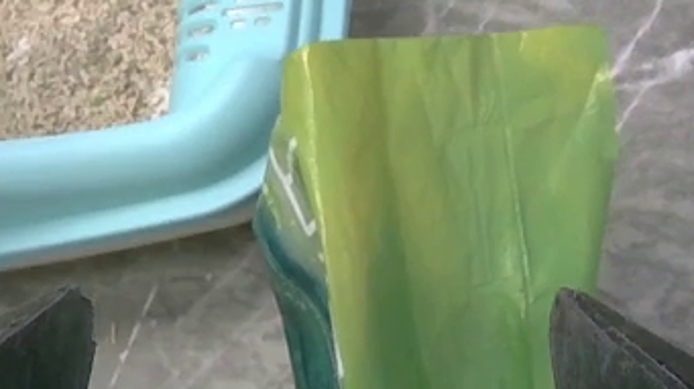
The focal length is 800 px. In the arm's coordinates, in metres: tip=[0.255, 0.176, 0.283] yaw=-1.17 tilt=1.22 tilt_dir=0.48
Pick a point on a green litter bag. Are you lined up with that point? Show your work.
Green litter bag: at (438, 186)
Going straight down, the gripper lands at: (399, 370)
Gap right in the image ≈ 0.013 m
Gap up in the image ≈ 0.058 m
Image right, in the arm's axes = (cos(yaw), sin(yaw)) = (cos(-1.17), sin(-1.17)) = (0.390, -0.921)
Image up, in the arm's axes = (-sin(yaw), cos(yaw)) = (0.921, 0.390)
Move = gap right × image right + gap up × image up = 0.013 × (0.390, -0.921) + 0.058 × (0.921, 0.390) = (0.058, 0.011) m
Goal = tip + move = (0.255, 0.176) + (0.058, 0.011) = (0.313, 0.187) m
Distance to move = √(0.058² + 0.011²) = 0.059 m
Lined up (within 0.02 m)? 0.059 ≥ 0.02, so no
